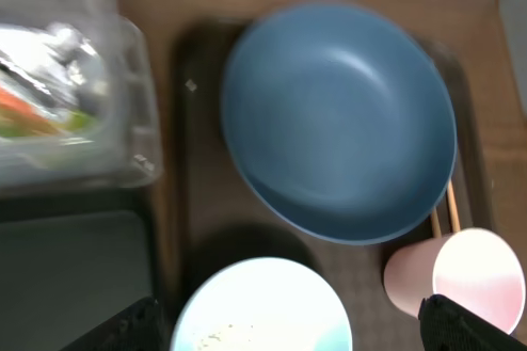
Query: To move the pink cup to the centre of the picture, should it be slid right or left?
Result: Left.
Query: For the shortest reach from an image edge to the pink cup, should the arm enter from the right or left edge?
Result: Right.
